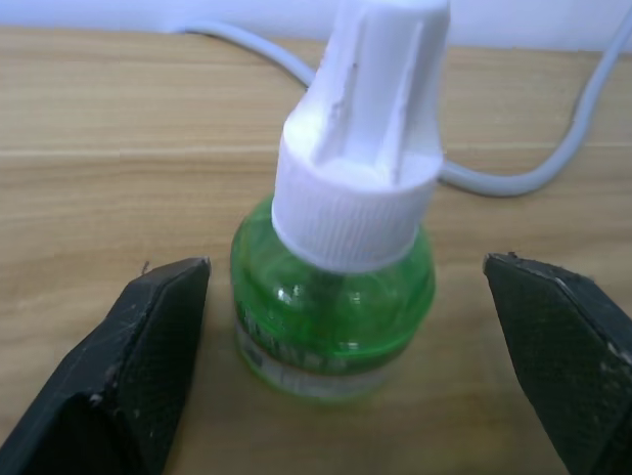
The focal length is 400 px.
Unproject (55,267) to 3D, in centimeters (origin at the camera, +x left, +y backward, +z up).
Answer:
(7.0, -10.7, -0.8)

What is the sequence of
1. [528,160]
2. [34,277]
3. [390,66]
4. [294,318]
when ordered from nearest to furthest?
[390,66], [294,318], [34,277], [528,160]

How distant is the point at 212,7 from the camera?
209 millimetres

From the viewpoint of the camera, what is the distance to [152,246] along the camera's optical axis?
0.12m

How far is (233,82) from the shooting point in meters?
0.18

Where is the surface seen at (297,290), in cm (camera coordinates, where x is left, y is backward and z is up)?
(0.3, -7.1, -0.9)

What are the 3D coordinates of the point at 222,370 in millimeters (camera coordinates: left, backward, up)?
(22, -93, -31)

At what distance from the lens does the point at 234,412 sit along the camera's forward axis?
0.288 feet

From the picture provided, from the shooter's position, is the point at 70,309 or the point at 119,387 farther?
the point at 70,309

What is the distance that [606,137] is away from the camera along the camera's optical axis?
18.4 cm

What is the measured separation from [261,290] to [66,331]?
55mm

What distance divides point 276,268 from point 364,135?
0.03 m

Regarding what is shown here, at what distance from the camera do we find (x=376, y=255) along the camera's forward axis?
0.209 ft

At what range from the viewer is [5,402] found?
0.08 meters

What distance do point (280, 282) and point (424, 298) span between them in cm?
3.3

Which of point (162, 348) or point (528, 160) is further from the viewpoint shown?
point (528, 160)

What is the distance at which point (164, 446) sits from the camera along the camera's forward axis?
0.07 m

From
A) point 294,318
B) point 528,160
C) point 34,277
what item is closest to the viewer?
point 294,318

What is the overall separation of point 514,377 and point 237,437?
6.3 cm

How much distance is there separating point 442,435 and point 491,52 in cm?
24.2

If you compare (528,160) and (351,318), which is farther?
(528,160)

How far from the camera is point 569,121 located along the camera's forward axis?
19.2 centimetres

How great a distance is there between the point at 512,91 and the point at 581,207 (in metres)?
0.09
